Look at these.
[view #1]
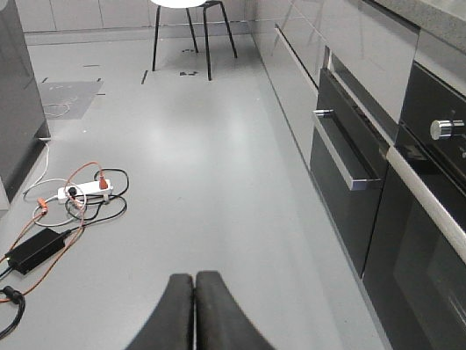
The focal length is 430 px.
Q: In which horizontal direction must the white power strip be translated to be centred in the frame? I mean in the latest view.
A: right
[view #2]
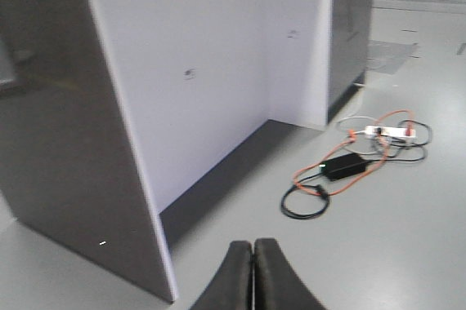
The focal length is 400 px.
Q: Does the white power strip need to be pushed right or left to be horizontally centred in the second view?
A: left
